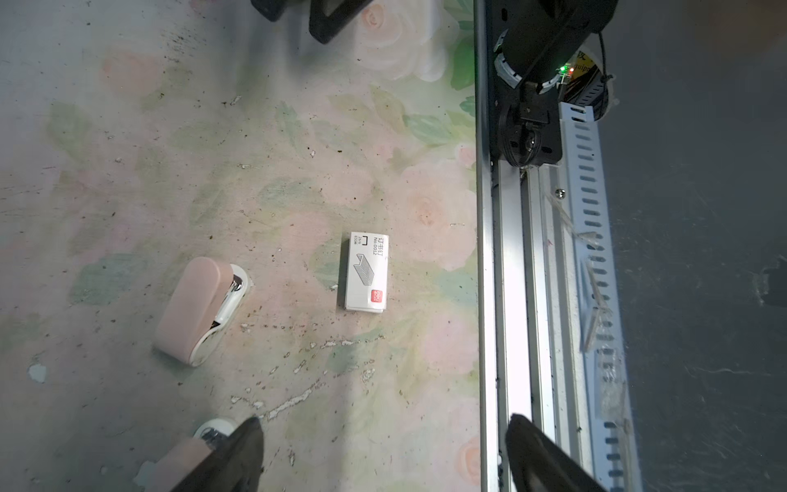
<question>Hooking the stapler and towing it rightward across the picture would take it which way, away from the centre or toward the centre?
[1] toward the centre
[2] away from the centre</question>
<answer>1</answer>
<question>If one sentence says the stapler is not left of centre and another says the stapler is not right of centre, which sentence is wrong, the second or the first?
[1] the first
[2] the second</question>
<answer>1</answer>
